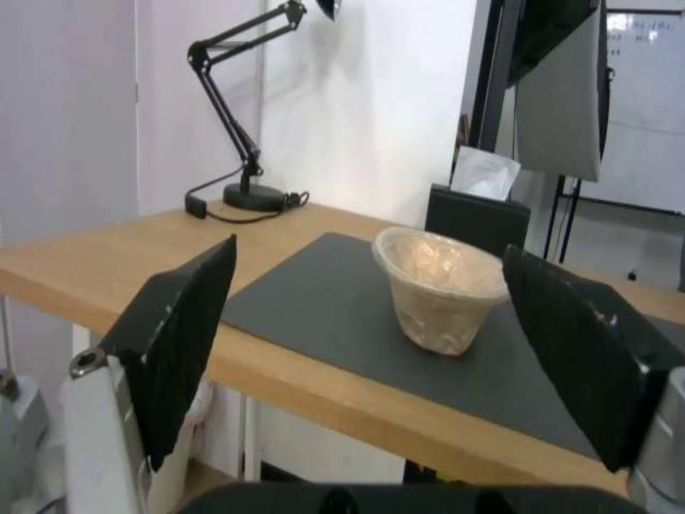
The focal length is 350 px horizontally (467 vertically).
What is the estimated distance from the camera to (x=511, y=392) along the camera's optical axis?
0.319 metres

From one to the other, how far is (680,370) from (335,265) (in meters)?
0.481

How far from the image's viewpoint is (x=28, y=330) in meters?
0.812

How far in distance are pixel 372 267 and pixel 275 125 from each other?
0.566m

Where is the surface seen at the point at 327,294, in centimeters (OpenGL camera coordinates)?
(-1.8, -3.1, -44.6)

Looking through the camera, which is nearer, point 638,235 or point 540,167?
point 540,167

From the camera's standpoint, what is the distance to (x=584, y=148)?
5.379ft

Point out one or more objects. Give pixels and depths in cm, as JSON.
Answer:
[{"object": "beige lidded paper bowl", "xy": [438, 295], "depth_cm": 29.3}]

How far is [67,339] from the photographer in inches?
36.15

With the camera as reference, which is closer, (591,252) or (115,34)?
(115,34)

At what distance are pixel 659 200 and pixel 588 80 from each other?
1358 millimetres

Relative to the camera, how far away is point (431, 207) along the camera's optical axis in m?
0.722

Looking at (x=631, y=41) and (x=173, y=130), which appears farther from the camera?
(x=631, y=41)

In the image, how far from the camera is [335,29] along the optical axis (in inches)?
34.95

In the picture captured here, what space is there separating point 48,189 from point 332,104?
2.295ft

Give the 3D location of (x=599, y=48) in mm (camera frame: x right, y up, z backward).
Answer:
(1116, 693, -1477)

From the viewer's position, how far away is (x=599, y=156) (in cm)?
161.6

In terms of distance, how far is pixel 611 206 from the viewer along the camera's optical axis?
2553 mm
